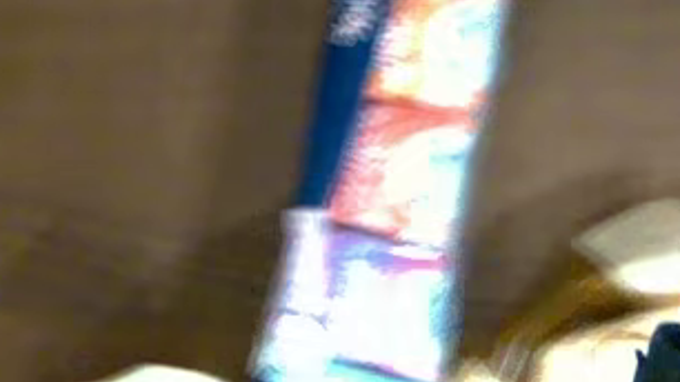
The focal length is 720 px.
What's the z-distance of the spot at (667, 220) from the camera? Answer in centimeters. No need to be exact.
32 centimetres
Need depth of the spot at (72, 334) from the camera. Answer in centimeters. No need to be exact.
38 centimetres
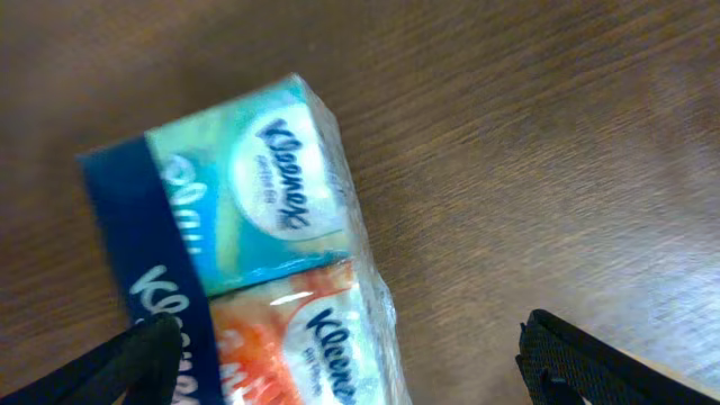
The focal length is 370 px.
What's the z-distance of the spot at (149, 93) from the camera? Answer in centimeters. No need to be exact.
17 centimetres
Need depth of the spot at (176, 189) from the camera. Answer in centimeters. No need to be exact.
10 centimetres
